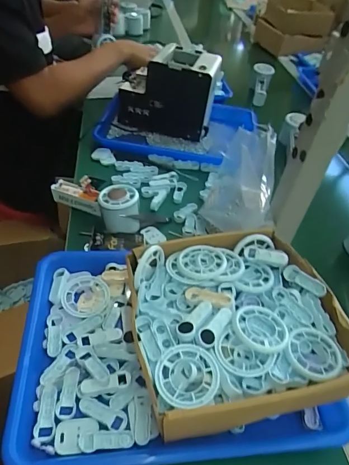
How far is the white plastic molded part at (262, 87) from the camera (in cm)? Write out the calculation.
Edges: (263, 63), (262, 106)
True size ≈ 11.6 cm
Size in the image = sqrt((263 - 262)^2 + (106 - 63)^2) = 43 px
Focal length ≈ 360 px
Depth = focal length * true size / size in the image = 360 * 11.6 / 43 = 97.1 cm
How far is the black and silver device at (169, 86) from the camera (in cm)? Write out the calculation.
Edges: (119, 88), (211, 108)
True size ≈ 19.7 cm
Size in the image = sqrt((211 - 119)^2 + (108 - 88)^2) = 94 px
Depth = focal length * true size / size in the image = 360 * 19.7 / 94 = 75.4 cm
